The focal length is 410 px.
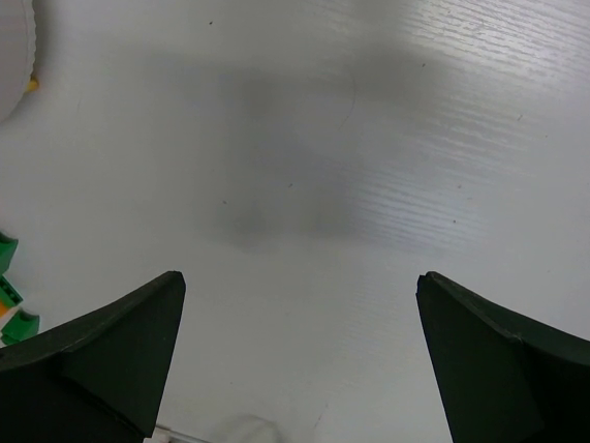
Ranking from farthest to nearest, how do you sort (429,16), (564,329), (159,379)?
1. (564,329)
2. (429,16)
3. (159,379)

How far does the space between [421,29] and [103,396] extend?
17.8cm

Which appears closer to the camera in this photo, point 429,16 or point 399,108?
point 429,16

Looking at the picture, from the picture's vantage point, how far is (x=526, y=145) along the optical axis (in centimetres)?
19.0

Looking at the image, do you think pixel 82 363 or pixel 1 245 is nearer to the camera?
pixel 82 363

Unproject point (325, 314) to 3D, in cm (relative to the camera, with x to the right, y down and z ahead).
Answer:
(2.0, 6.0, 26.2)

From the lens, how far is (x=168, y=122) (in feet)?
0.718

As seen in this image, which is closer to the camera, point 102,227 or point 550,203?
point 550,203

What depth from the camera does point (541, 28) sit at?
0.166 m

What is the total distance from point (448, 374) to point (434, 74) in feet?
0.430

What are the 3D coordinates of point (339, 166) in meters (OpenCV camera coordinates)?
(0.023, -0.029, 0.212)

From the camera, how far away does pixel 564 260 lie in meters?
0.213

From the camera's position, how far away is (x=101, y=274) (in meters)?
0.282

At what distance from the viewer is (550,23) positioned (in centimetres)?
16.5

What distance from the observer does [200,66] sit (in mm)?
201

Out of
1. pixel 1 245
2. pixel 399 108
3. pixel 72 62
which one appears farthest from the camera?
pixel 1 245

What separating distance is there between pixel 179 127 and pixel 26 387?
6.80 inches

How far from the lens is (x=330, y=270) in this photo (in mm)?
245

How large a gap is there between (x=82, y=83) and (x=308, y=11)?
0.414 feet

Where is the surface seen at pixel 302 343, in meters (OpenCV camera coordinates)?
(0.005, 0.083, 0.278)

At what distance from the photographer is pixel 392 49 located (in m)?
0.181

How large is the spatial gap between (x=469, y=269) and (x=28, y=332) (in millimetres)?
316

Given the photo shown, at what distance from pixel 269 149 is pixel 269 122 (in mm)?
14
